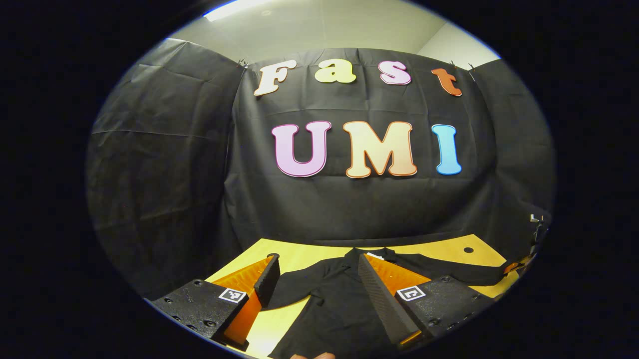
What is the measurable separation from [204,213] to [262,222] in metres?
0.328

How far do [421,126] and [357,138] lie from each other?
34.2 centimetres

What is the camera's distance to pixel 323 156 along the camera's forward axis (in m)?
0.704

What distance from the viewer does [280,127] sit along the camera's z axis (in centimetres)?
74.5

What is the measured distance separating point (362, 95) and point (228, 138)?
0.806 m

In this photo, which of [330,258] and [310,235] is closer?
[330,258]

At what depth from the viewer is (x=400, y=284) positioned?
0.236ft

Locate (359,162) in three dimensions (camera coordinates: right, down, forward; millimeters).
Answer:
(177, -93, 672)

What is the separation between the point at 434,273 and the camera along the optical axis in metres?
0.309

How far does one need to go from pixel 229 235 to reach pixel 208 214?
22.8cm

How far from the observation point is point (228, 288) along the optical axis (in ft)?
0.207

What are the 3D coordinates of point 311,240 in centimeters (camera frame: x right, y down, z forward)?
(-3.9, 34.8, 76.6)

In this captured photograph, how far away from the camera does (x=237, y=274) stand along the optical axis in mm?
84

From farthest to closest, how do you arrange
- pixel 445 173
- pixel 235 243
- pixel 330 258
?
pixel 235 243 > pixel 445 173 > pixel 330 258

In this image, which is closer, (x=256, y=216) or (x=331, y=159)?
(x=331, y=159)

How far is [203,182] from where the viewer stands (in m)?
0.651

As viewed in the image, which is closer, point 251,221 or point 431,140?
point 431,140

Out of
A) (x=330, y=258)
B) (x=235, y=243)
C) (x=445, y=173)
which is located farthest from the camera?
(x=235, y=243)

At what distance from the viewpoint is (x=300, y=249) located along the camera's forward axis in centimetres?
58.5

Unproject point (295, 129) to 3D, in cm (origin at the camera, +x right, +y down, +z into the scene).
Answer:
(-11.7, -28.6, 72.8)

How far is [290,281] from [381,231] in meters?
0.512

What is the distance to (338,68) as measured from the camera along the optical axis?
0.675 meters

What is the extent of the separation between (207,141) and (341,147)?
691 mm
